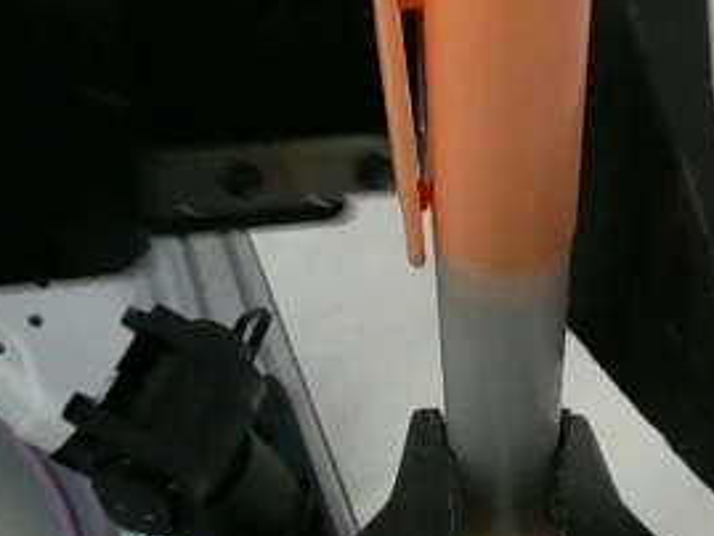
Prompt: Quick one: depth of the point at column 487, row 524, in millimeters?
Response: 103 mm.

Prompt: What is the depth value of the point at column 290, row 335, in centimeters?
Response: 66.8 cm.

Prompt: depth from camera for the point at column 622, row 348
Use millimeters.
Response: 118 mm.

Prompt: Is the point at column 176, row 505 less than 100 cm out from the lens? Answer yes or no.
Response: Yes.

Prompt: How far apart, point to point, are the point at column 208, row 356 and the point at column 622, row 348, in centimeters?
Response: 37.8 cm.

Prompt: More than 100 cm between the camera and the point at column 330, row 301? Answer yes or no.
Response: No.

